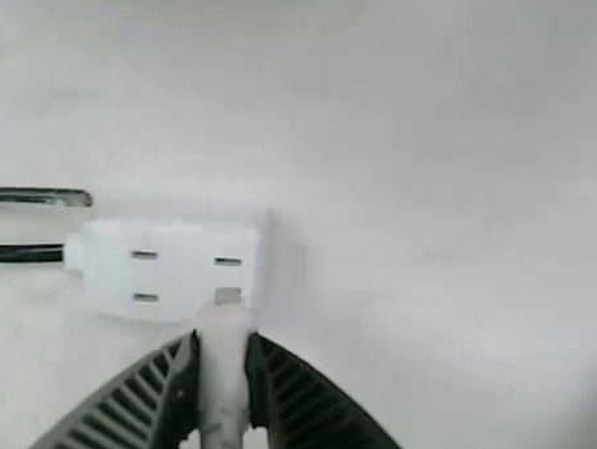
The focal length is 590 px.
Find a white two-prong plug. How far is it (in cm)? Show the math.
Position in the image: (220, 381)
Edges: (198, 398), (248, 398)
Span in pixels = 248 - 198 = 50 px
Physical span ≈ 1.0 cm
Distance = focal length × physical span / span in pixels = 590 × 1.0 / 50 = 11.8 cm
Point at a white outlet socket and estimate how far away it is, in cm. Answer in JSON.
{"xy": [171, 268], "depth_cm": 16.3}
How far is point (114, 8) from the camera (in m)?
0.154
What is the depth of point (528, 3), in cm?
14.4
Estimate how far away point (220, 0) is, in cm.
15.1
